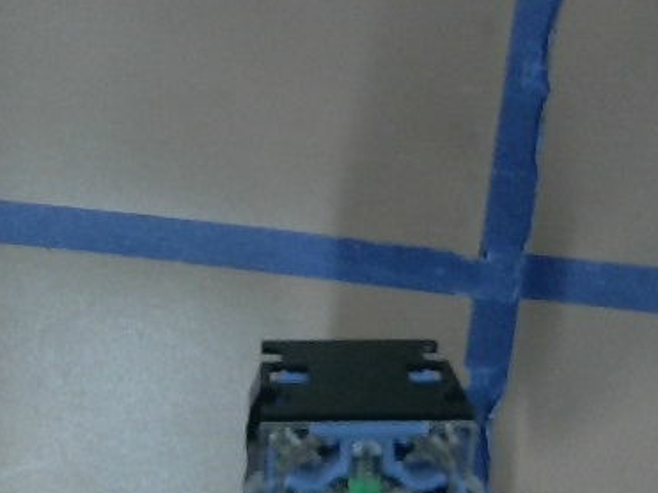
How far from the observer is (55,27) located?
0.576ft

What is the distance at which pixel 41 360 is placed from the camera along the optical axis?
18.9 centimetres

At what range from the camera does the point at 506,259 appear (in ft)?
0.582

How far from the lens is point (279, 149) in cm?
17.7

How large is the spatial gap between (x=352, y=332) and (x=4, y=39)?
0.099 meters

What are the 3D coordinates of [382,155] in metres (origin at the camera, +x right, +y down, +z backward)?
(0.011, -0.019, -0.175)

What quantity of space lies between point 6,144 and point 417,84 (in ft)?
0.299

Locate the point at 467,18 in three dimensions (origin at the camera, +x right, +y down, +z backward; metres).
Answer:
(0.028, -0.046, -0.169)

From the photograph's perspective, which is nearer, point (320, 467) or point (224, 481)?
point (320, 467)

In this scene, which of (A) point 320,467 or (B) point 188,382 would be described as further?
(B) point 188,382

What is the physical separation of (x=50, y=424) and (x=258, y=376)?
0.074m

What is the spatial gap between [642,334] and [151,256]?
10.8 cm

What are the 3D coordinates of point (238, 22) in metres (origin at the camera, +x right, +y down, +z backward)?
(-0.019, -0.047, -0.173)

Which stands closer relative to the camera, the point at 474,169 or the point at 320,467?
the point at 320,467

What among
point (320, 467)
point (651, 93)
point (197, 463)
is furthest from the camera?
point (197, 463)

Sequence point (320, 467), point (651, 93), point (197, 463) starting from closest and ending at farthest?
point (320, 467) → point (651, 93) → point (197, 463)

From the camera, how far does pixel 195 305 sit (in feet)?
0.604

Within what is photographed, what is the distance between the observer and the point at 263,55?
173 mm

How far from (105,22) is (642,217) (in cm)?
12.0

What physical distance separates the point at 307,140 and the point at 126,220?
1.74 inches

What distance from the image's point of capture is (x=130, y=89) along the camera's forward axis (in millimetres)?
177

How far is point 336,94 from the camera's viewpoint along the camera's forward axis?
17.4 cm

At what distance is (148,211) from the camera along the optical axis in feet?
0.594
